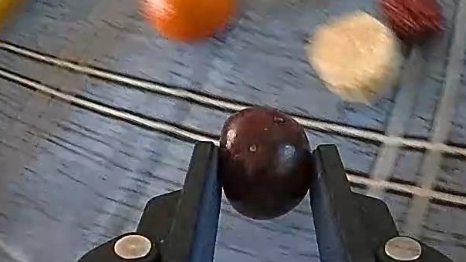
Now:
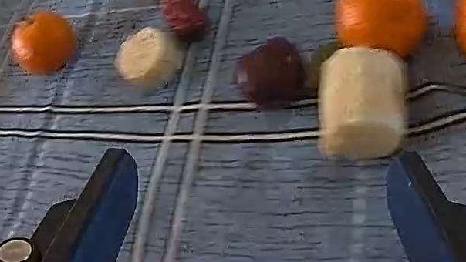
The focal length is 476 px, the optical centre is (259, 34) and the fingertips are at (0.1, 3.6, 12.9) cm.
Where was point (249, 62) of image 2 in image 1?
out of view
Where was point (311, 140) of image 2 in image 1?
out of view
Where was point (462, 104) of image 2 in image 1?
out of view
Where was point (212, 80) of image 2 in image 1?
[447, 109]
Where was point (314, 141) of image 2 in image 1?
out of view
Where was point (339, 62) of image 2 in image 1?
out of view
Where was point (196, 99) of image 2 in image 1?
[423, 133]
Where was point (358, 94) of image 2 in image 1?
out of view
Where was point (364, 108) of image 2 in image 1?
out of view
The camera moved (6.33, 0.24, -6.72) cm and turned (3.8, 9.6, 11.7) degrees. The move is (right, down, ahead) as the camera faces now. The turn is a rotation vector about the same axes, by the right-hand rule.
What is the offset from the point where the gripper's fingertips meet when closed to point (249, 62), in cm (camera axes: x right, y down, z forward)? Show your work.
In image 1: out of view, so can't triangulate
Depth by eye ≈ 19.4 cm
Right of the camera = (x − centre x) × depth / focal length = (249 − 259) × 19.4 / 476 = -0.4 cm
Down from the camera = (y − centre y) × depth / focal length = (62 − 34) × 19.4 / 476 = 1.1 cm
Offset = (right, down, depth) − fingertips = (-0.4, 1.1, 19.4) − (0.1, 3.6, 12.9) = (-0.5, -2.5, 6.5) cm
Between the fingers? no
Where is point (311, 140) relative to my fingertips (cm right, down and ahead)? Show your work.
In image 1: out of view, so can't triangulate
Depth by eye ≈ 18.5 cm
Right of the camera = (x − centre x) × depth / focal length = (311 − 259) × 18.5 / 476 = 2.0 cm
Down from the camera = (y − centre y) × depth / focal length = (140 − 34) × 18.5 / 476 = 4.1 cm
Offset = (right, down, depth) − fingertips = (2.0, 4.1, 18.5) − (0.1, 3.6, 12.9) = (1.9, 0.5, 5.6) cm
Between the fingers? no
